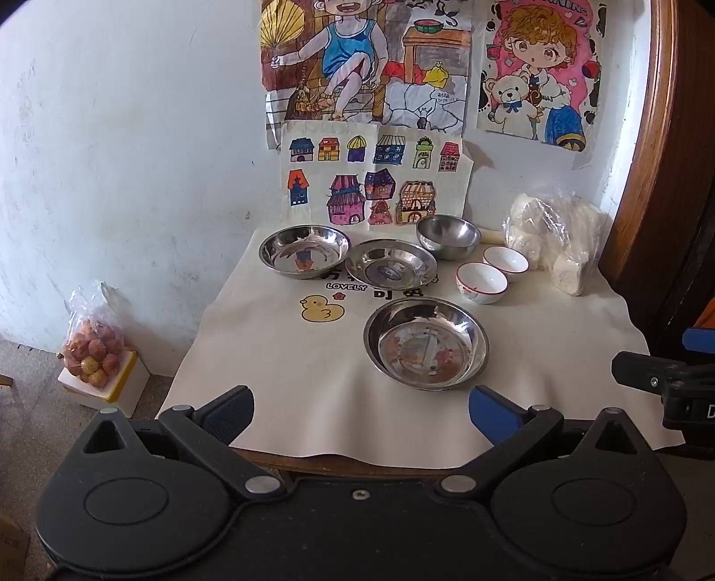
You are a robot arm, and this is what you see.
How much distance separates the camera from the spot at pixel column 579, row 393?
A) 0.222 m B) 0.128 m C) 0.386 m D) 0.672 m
C
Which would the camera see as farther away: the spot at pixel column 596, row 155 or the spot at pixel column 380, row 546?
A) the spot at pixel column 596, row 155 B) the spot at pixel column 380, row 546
A
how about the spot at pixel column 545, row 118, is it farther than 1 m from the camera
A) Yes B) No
B
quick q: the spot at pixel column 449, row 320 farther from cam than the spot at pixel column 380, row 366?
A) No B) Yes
B
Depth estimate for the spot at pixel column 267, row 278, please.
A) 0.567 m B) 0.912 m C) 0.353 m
A
